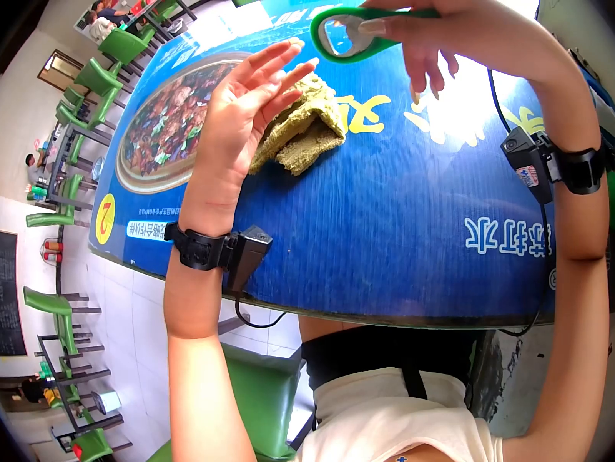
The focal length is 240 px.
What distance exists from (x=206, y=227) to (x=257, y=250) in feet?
0.180

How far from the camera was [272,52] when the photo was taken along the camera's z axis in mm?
166

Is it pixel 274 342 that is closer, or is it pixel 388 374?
pixel 388 374

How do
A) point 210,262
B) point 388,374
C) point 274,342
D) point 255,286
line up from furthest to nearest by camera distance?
point 274,342 → point 388,374 → point 255,286 → point 210,262

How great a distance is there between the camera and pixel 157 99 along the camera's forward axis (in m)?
0.412

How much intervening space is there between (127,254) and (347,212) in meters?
0.416

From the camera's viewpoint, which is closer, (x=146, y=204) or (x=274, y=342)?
(x=146, y=204)

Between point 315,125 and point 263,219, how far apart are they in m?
0.127

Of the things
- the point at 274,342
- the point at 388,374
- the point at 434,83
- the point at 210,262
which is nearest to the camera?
the point at 434,83

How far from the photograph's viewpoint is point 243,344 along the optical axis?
114.8 cm

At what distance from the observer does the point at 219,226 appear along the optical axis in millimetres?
217

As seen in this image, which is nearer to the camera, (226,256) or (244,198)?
(226,256)

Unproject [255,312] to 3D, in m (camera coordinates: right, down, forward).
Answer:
(-0.274, 0.422, 1.164)

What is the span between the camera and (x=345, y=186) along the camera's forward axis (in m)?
0.262

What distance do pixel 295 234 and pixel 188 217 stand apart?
12.1 cm

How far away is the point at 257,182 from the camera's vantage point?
0.288 metres

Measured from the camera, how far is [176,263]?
22.0 centimetres

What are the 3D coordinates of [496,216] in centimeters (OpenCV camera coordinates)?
(21.8, -1.9, 20.9)

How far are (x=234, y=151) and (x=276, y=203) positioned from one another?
10.8cm

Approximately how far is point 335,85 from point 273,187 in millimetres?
175

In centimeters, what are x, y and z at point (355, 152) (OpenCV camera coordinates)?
(5.6, -9.3, 26.6)

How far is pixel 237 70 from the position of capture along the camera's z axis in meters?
0.170

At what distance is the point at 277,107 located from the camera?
0.655 feet
